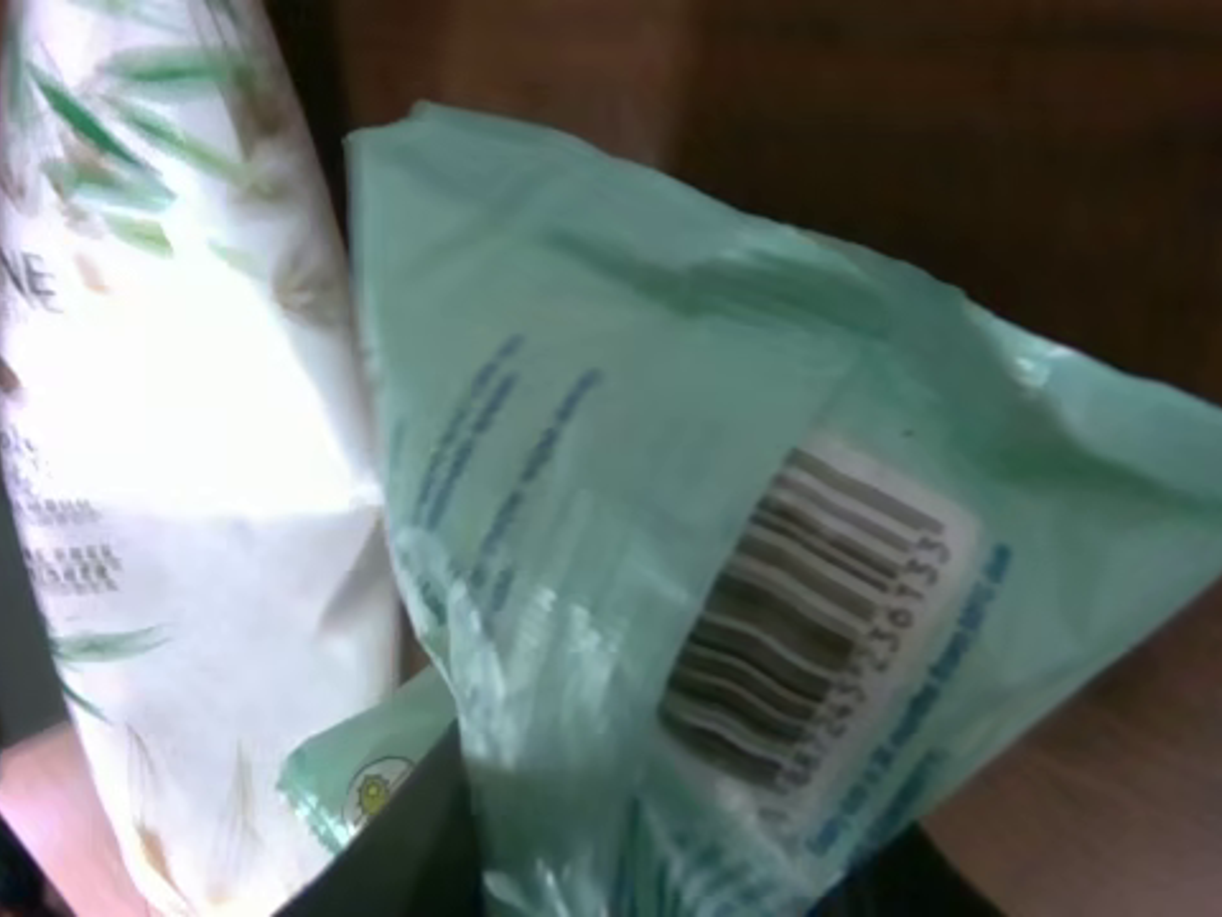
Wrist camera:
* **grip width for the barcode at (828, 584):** 1.4 cm
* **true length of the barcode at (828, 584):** 2.8 cm
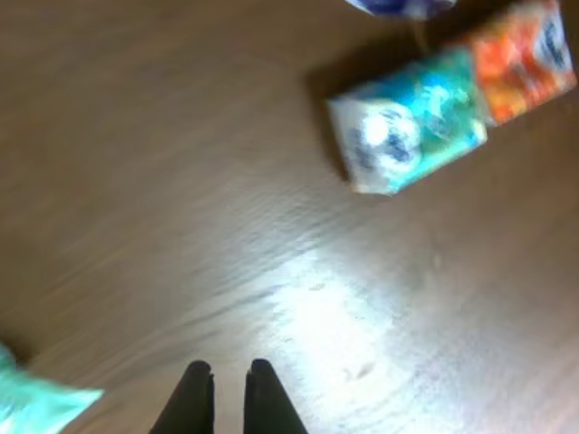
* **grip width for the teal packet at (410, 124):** 5.5 cm
